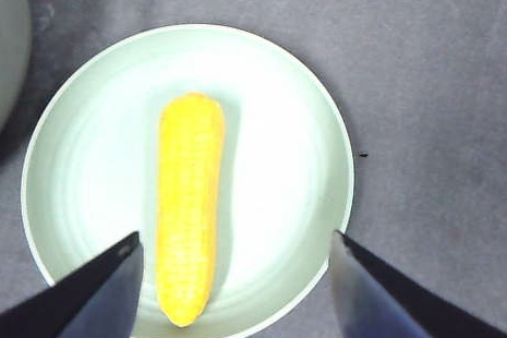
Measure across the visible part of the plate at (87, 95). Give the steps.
True size ≈ 19.6 cm
Edge pixels: (59, 89), (321, 276)
Size in pixels = sqrt((321 - 59)^2 + (276 - 89)^2) = 322 px
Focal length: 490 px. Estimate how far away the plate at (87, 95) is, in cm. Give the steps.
Distance = focal length * true size / size in pixels = 490 * 19.6 / 322 = 29.8 cm
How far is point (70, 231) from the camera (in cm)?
30.4
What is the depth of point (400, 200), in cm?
30.7
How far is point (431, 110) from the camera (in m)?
0.32
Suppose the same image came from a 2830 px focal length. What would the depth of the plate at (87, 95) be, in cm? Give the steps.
Distance = focal length * true size / size in pixels = 2830 * 19.6 / 322 = 172.3 cm
